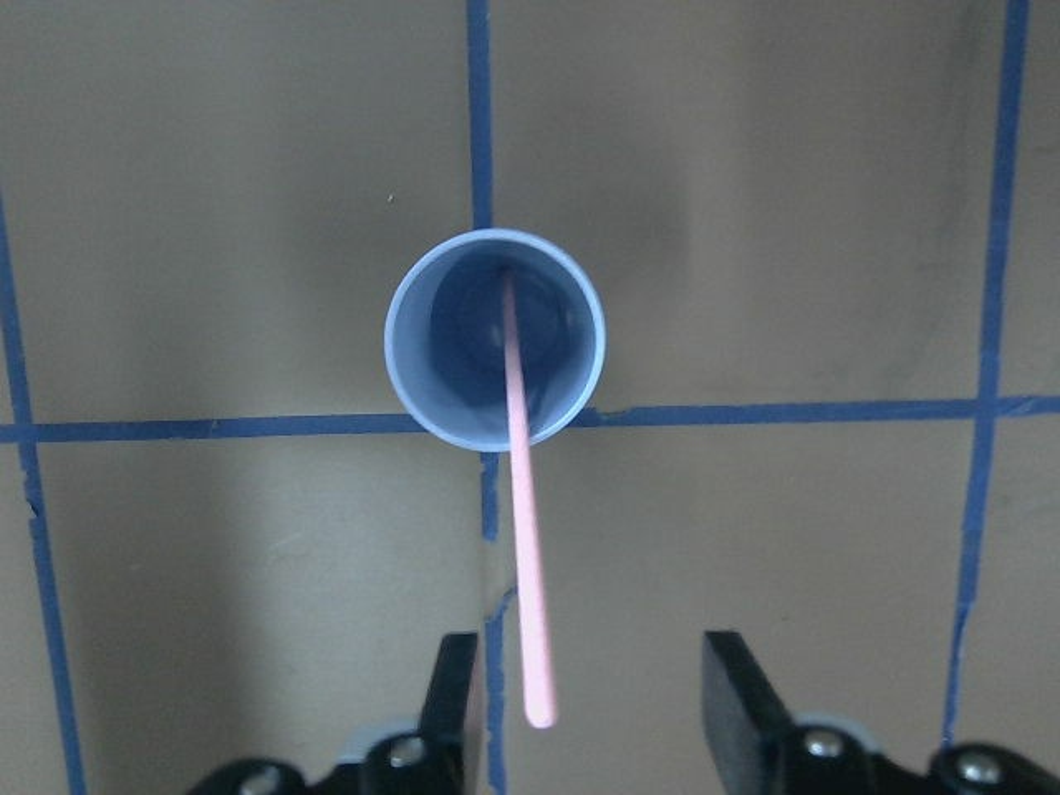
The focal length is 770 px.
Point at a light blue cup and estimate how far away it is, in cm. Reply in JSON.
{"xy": [443, 343], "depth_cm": 35.2}
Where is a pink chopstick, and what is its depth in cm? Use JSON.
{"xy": [539, 683], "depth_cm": 20.2}
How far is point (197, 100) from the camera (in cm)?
36.3
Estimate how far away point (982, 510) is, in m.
0.388
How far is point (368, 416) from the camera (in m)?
0.390
